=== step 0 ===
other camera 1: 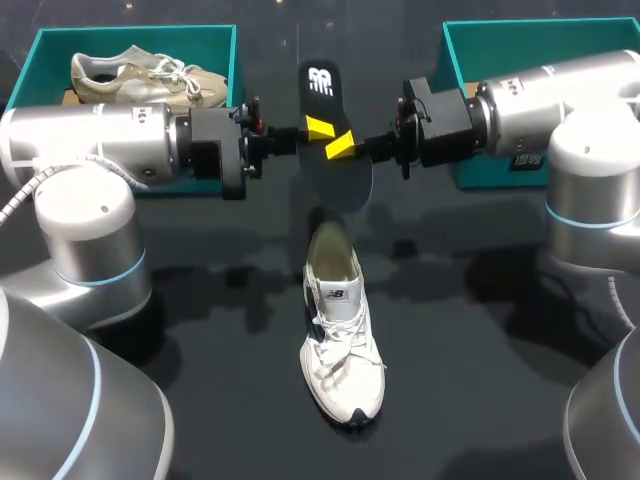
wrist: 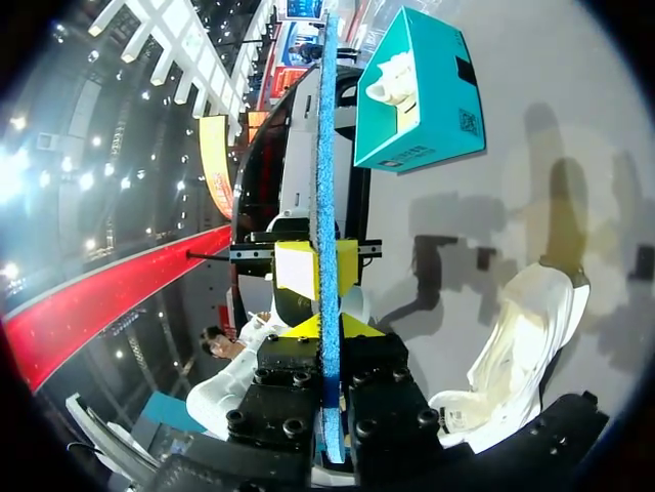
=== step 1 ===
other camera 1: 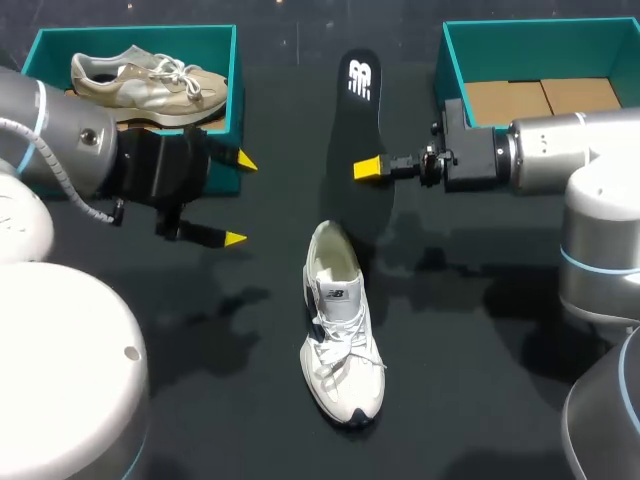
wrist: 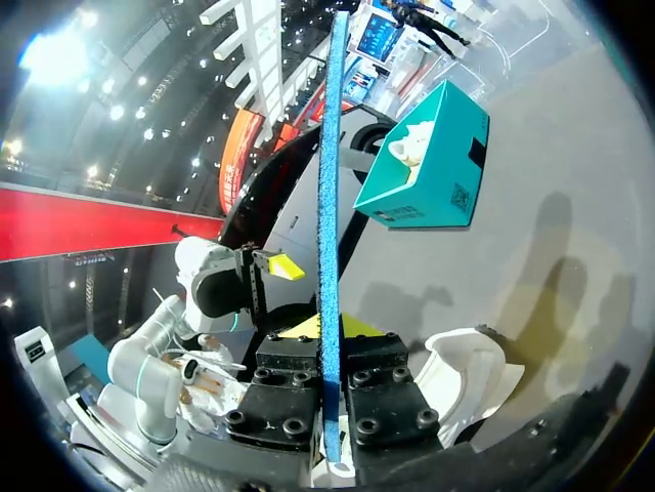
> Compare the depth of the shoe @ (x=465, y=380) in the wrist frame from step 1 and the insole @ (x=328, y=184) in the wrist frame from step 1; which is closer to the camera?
The insole
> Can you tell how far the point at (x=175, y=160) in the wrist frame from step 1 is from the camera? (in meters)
Around 4.50m
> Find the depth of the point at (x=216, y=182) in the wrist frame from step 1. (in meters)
Around 5.55m
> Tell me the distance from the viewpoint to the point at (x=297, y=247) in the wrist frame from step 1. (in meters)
Around 2.60m
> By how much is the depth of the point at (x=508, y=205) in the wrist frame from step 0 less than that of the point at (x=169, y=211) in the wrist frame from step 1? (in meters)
4.68m
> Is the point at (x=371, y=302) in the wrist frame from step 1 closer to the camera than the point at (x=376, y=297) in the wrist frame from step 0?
Yes
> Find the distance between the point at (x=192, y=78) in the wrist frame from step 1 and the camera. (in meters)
Around 3.41m
